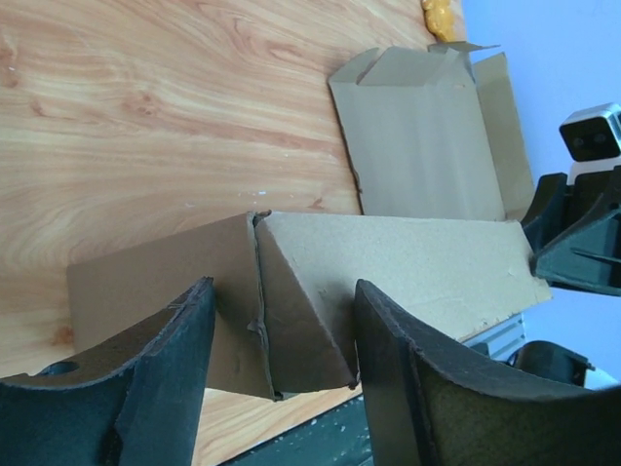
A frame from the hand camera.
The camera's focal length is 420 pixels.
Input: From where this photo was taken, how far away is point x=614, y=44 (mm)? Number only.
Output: 739
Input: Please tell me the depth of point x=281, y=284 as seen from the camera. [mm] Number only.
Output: 134
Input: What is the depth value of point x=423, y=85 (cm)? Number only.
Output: 66.1
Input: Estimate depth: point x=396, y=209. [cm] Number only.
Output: 55.0
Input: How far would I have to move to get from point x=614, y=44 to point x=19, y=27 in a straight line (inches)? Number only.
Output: 34.3
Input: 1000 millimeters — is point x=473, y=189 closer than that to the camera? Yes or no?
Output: Yes.
